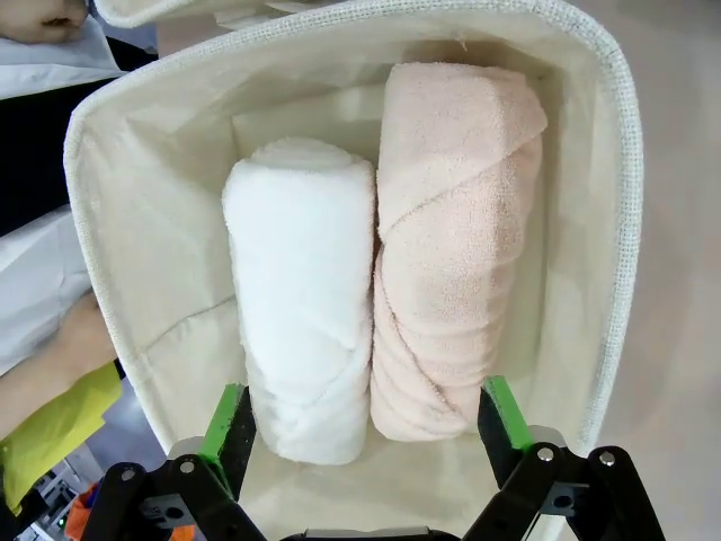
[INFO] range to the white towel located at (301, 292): 19.7 centimetres
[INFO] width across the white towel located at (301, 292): 6.9 centimetres
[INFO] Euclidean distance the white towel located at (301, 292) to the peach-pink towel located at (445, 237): 7.3 centimetres
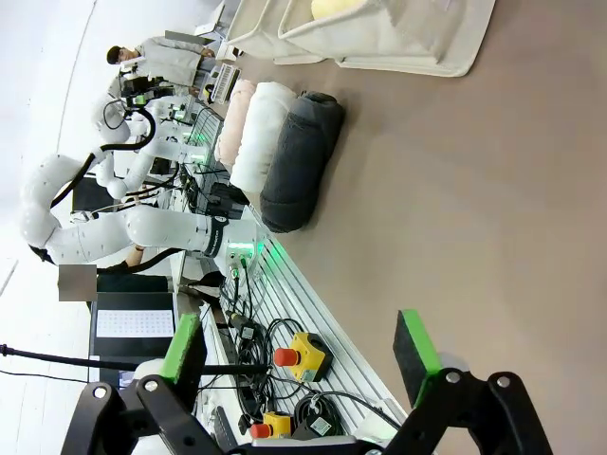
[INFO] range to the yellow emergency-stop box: 64.8 centimetres
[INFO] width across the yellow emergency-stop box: 9.8 centimetres
